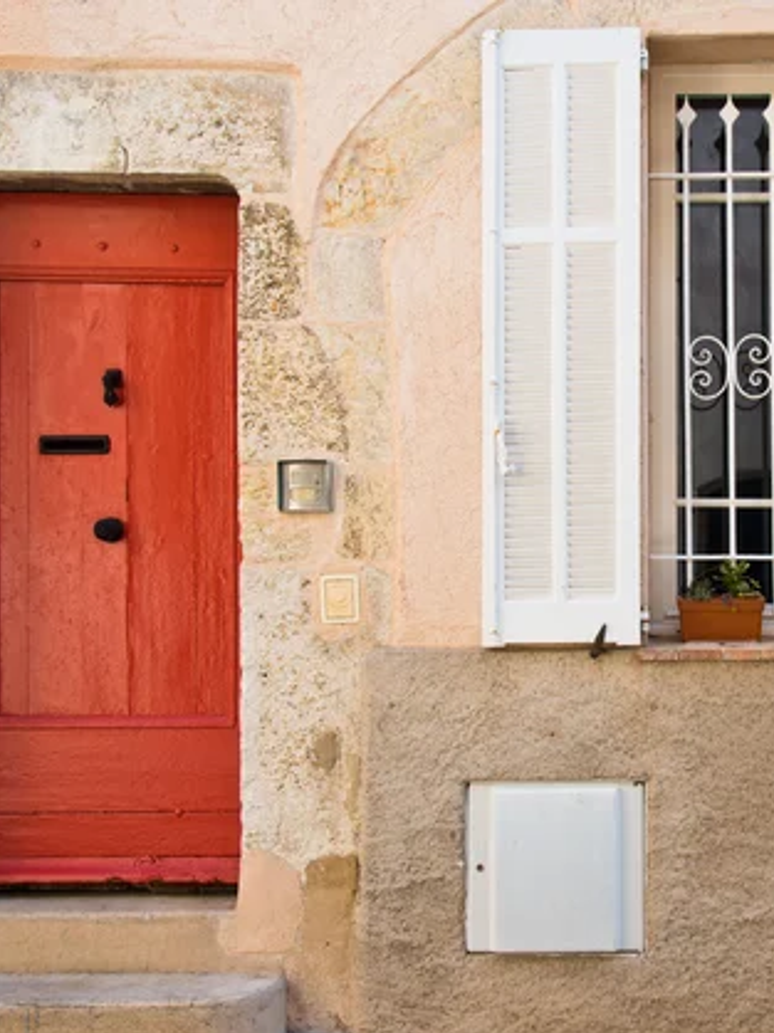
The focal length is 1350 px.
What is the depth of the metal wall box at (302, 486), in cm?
390.4
